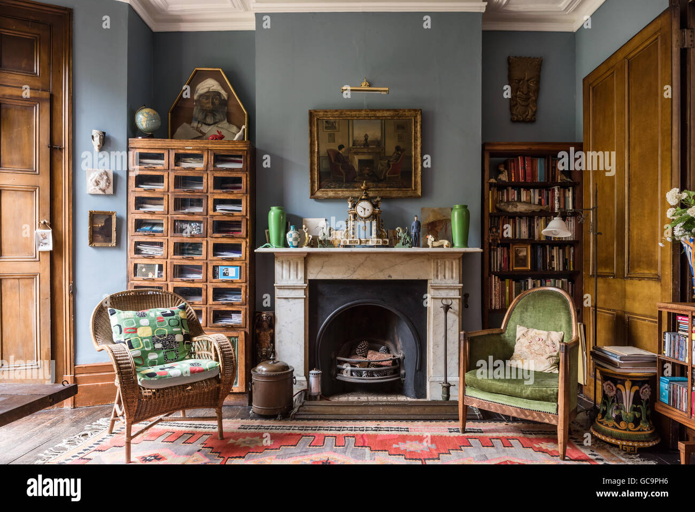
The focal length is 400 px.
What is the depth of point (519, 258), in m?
4.098
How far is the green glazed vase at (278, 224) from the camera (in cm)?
374.6
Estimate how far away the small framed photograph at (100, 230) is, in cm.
371.3
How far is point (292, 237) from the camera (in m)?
3.725
